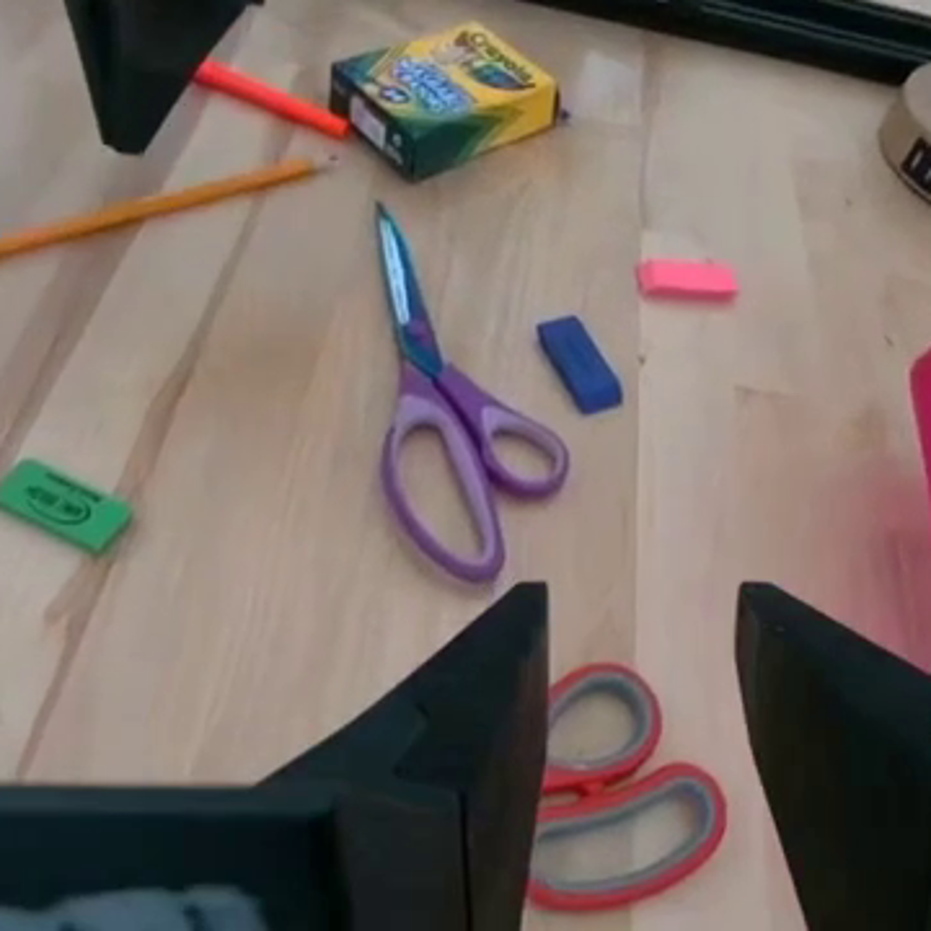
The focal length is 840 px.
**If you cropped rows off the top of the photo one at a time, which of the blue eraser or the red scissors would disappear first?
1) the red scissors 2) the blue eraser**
2)

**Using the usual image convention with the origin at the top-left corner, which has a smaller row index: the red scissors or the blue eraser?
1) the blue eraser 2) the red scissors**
1)

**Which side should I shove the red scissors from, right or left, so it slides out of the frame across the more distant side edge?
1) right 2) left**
1)

